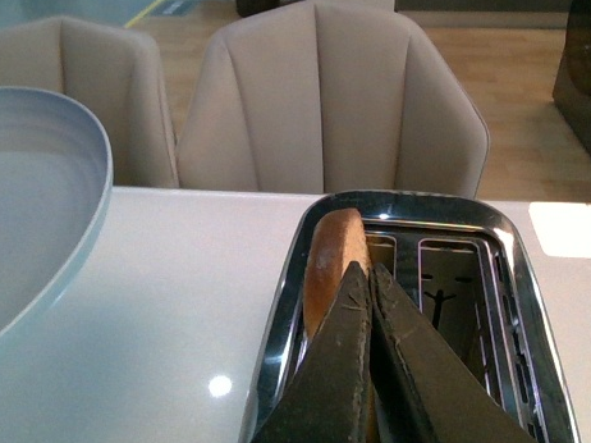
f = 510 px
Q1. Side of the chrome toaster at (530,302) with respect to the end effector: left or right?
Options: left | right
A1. right

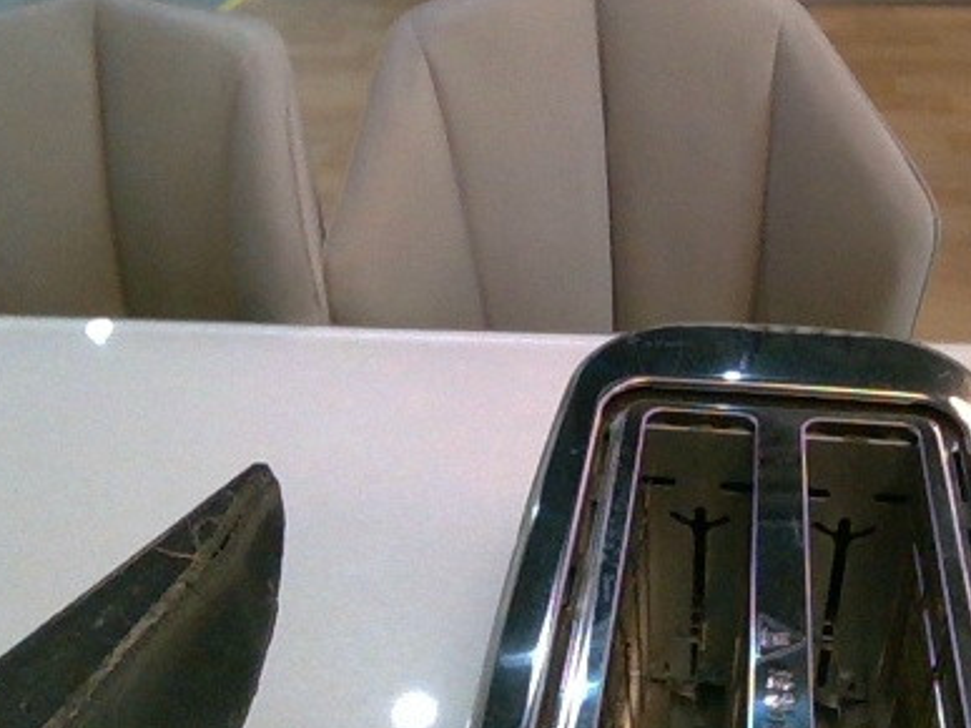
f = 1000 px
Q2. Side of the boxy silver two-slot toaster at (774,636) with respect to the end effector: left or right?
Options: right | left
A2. right

